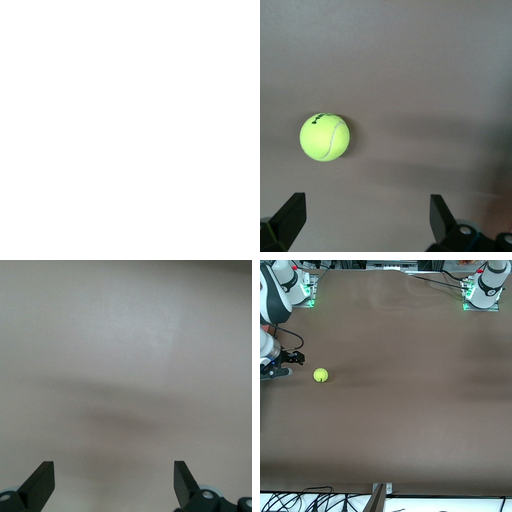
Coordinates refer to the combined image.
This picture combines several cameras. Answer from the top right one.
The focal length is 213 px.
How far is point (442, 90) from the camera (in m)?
0.301
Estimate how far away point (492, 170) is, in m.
0.328
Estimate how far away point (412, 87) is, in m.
0.301
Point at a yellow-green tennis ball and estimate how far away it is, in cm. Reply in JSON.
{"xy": [324, 137], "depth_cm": 25.9}
